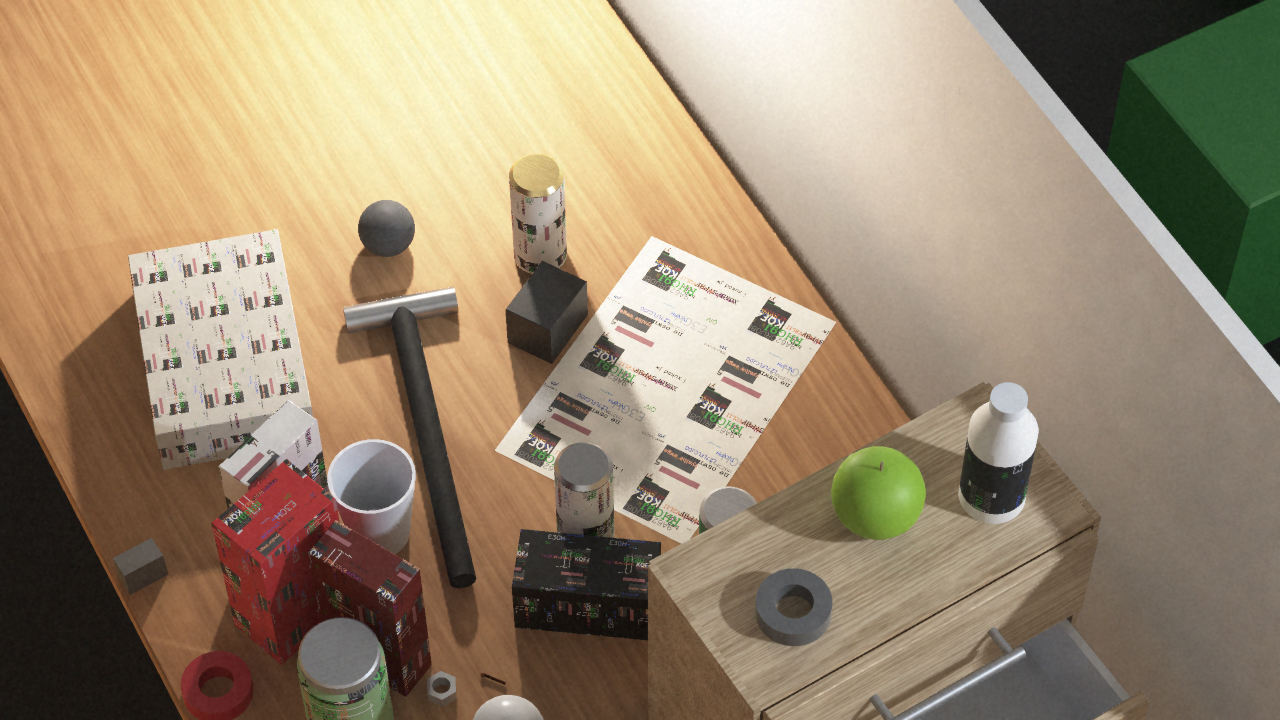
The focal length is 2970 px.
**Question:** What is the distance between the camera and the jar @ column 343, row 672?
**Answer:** Roughly 2.54 metres.

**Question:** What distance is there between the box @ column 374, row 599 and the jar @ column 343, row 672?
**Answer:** About 0.07 metres, straight-line.

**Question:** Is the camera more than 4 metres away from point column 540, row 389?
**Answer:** No

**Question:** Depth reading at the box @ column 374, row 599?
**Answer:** Maybe 2.56 metres.

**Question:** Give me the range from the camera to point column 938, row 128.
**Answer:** Its depth is about 2.72 metres.

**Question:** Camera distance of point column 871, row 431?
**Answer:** Somewhere near 2.84 metres.

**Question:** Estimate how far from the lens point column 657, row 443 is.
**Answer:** Roughly 2.84 metres.

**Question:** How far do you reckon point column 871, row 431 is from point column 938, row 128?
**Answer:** The distance is about 0.31 metres.

